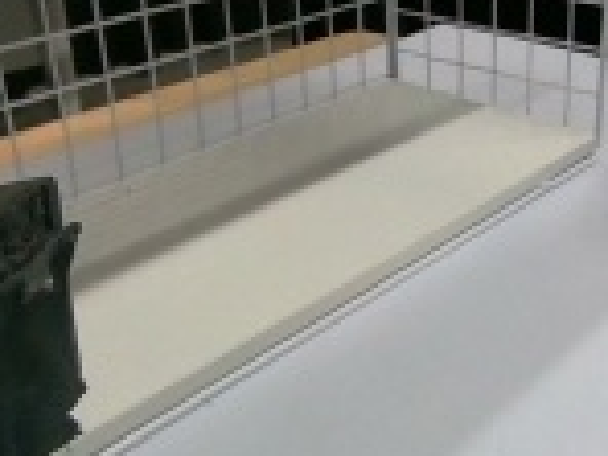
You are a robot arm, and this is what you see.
Compute the depth of point (351,338) in camera coordinates. Give it in centimetres.

roughly 35.8 cm

Which has more distance from the camera: point (186,252) or point (10,375)?

point (186,252)

Quick one: depth of point (273,191)? Give it in centimetres.

roughly 44.5 cm

